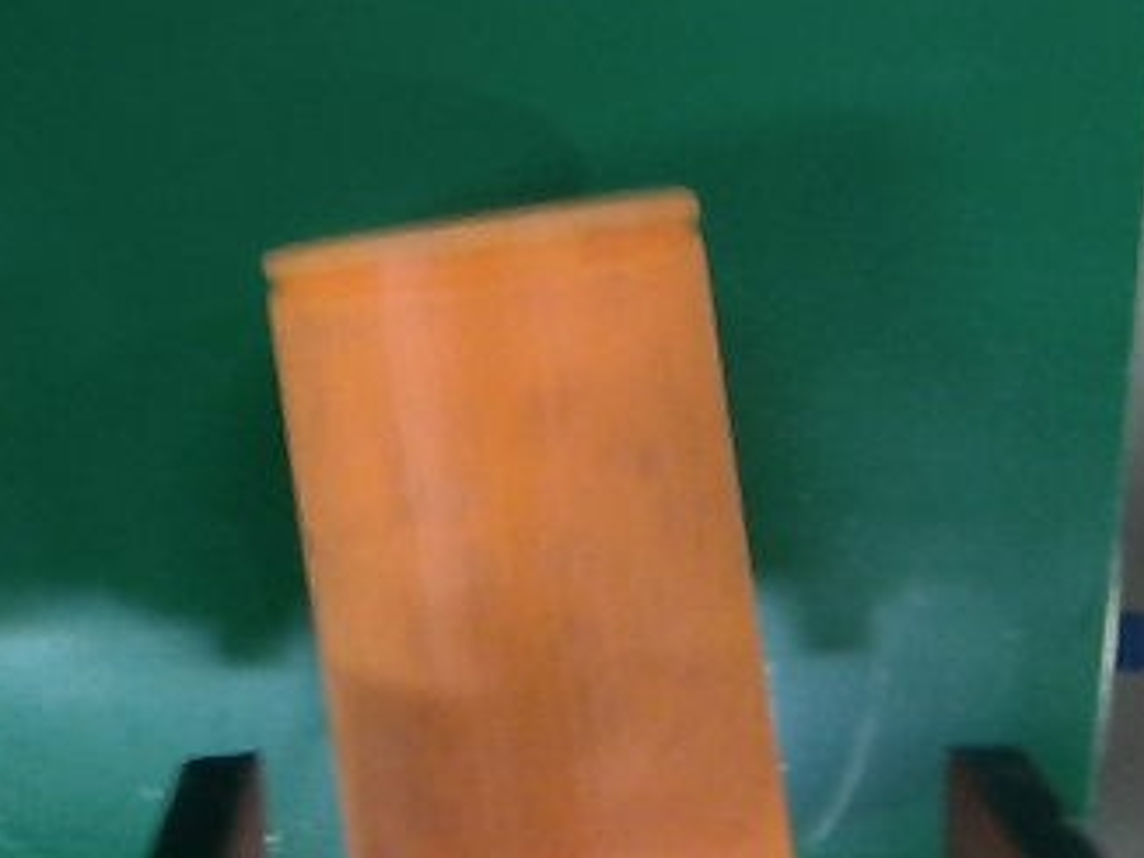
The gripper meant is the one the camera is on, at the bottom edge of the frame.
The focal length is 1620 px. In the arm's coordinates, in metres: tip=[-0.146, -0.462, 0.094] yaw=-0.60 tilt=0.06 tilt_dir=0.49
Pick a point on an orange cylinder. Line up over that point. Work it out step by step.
Orange cylinder: pixel (505, 390)
Going straight down, the gripper lands at: (596, 829)
Offset right in the picture ~ -0.009 m
Offset up in the picture ~ 0.045 m
Picture right, in the arm's axes = (cos(yaw), sin(yaw)) = (cos(-0.60), sin(-0.60)) = (0.825, -0.565)
Picture up, in the arm's axes = (-sin(yaw), cos(yaw)) = (0.565, 0.825)
Move = offset right * picture right + offset up * picture up = -0.009 * (0.825, -0.565) + 0.045 * (0.565, 0.825) = (0.018, 0.042) m
New position = tip + move = (-0.146, -0.462) + (0.018, 0.042) = (-0.128, -0.420) m
Distance to move = sqrt(0.018**2 + 0.042**2) = 0.046 m
Already lined up (within 0.02 m)? 0.046 >= 0.02, so no
